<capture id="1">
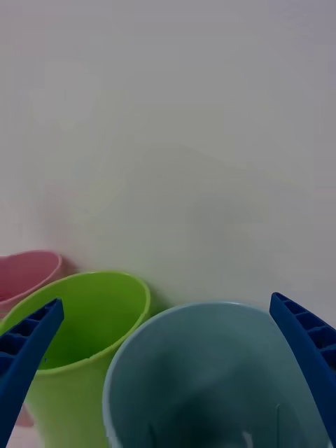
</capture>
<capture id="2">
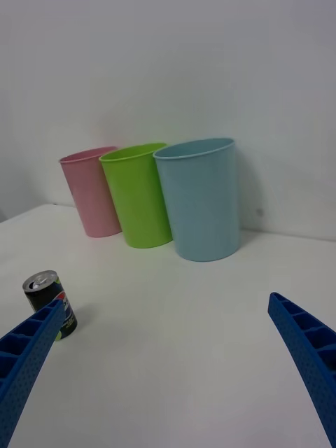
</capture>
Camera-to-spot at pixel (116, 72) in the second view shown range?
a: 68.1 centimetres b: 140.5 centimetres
a
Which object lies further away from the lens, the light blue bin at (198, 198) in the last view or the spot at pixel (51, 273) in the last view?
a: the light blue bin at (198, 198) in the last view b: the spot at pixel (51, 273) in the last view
a
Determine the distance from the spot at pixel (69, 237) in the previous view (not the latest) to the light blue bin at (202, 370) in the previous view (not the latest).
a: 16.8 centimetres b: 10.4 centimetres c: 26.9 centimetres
c
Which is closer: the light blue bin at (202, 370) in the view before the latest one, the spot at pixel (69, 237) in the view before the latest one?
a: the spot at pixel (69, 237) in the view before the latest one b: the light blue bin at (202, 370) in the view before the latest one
b
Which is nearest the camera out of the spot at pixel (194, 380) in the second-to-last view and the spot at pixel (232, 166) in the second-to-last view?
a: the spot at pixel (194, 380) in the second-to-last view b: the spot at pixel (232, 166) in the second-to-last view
b
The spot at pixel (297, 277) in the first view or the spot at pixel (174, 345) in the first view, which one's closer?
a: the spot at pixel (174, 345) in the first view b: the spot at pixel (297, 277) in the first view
b
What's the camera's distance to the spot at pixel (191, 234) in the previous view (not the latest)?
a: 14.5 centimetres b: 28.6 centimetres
b
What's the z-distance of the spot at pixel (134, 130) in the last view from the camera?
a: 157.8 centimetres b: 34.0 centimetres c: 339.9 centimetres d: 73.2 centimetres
d
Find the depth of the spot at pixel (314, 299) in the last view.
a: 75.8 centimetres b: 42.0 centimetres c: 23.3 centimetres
b
